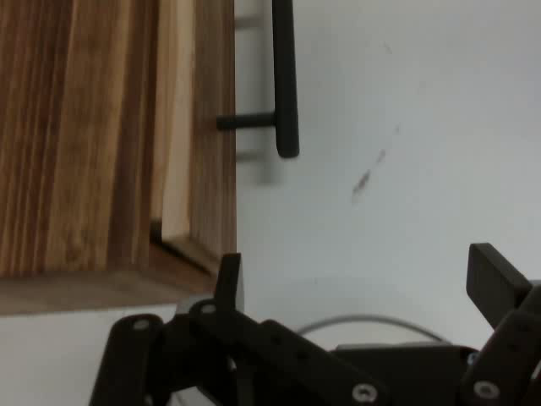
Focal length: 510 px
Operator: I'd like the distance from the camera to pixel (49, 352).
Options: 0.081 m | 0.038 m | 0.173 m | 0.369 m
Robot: 0.369 m
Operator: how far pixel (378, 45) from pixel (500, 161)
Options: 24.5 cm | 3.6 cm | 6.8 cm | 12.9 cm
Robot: 12.9 cm
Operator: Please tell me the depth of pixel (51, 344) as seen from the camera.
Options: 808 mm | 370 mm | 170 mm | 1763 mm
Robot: 370 mm
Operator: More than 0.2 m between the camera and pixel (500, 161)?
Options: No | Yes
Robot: Yes
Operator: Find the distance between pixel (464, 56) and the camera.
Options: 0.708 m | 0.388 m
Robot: 0.388 m
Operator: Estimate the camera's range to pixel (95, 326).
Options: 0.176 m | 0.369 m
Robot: 0.369 m
